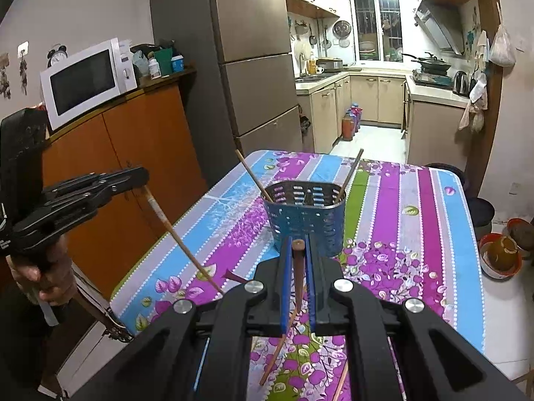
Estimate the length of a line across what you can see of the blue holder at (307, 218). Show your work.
Actual size ≈ 13.9 cm
Edge pixels: (268, 216), (344, 220)
Size in the image = √((344 - 268)² + (220 - 216)²) = 76 px
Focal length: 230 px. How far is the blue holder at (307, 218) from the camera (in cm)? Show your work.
Depth = focal length × actual size / size in the image = 230 × 13.9 / 76 = 42.1 cm
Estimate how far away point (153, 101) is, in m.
0.807
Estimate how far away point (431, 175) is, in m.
0.646
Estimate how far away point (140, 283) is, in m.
0.415
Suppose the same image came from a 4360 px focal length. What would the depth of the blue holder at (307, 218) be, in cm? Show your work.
Depth = focal length × actual size / size in the image = 4360 × 13.9 / 76 = 797.4 cm
